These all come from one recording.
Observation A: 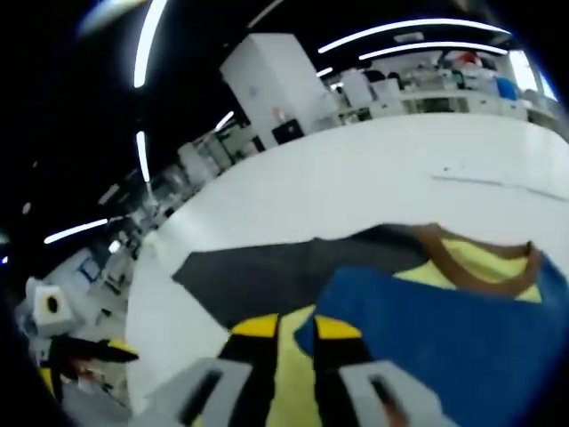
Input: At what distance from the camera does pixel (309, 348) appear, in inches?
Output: Approximately 4.9in.
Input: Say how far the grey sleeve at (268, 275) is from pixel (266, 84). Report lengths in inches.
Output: approx 111.8in
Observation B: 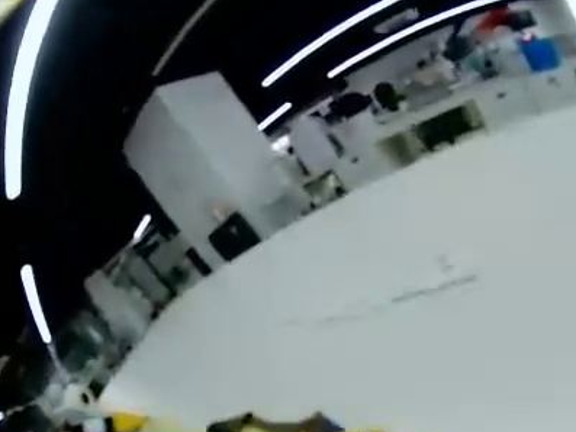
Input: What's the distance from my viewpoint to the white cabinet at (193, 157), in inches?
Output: 112.7in from the camera.
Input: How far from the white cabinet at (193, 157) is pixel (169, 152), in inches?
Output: Best guess: 13.7in.
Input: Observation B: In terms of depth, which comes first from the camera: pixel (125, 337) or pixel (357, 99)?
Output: Pixel (357, 99) is closer.
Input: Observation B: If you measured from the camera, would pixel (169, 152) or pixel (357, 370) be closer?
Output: Pixel (357, 370) is the nearer one.
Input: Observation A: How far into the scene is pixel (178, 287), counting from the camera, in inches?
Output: Its depth is about 11.8in.
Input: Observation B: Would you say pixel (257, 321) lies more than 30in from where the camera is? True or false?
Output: false
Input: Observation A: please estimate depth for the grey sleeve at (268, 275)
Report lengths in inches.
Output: Maybe 8.6in.
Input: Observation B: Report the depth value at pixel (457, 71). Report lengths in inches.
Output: Estimated at 175.2in.
